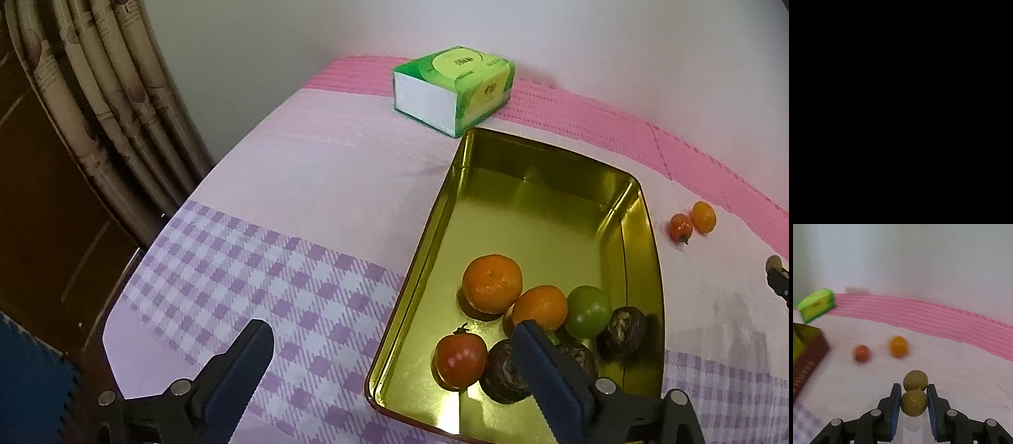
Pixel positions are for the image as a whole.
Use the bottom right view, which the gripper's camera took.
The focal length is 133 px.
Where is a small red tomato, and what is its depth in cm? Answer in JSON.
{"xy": [861, 353], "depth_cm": 21.6}
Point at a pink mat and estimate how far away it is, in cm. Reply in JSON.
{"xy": [955, 319], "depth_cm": 33.2}
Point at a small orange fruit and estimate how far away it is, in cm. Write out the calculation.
Position in the image: (898, 346)
Edge pixels: (896, 335), (900, 357)
Size in the image = √((900 - 896)² + (357 - 335)²) = 22 px
Actual size ≈ 4.0 cm
Depth = focal length · actual size / size in the image = 133 · 4.0 / 22 = 24.2 cm
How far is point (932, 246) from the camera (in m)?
0.261
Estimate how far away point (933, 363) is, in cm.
23.4
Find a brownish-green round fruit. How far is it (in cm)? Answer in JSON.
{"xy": [913, 403], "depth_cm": 10.1}
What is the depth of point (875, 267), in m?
0.347
